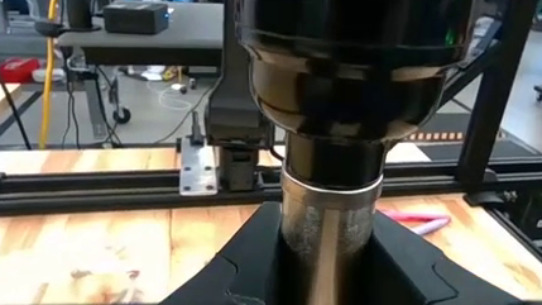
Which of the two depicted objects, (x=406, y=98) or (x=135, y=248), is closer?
(x=406, y=98)

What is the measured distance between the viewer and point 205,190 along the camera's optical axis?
510mm

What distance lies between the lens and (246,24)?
6.7 centimetres

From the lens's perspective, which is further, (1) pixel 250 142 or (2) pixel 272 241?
(1) pixel 250 142

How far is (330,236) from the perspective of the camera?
0.08 metres

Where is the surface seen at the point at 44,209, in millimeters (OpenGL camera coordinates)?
(-262, -66, -480)

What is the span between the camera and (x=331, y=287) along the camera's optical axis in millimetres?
80

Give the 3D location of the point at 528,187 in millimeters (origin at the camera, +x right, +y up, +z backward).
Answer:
(380, -52, -585)

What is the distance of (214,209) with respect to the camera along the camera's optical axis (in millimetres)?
510

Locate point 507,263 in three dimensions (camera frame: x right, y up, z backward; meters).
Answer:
(0.277, -0.130, -0.467)

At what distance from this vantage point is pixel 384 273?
7.2cm

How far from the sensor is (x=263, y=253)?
74mm

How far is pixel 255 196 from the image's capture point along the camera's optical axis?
0.52 meters

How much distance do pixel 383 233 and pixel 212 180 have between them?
17.98 inches

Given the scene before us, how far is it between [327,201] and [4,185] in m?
0.55

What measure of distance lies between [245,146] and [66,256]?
0.721ft

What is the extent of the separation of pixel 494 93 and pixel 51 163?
0.60 metres

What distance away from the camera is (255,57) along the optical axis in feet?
0.23

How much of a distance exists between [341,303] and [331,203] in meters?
0.02

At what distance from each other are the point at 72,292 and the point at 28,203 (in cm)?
15.2
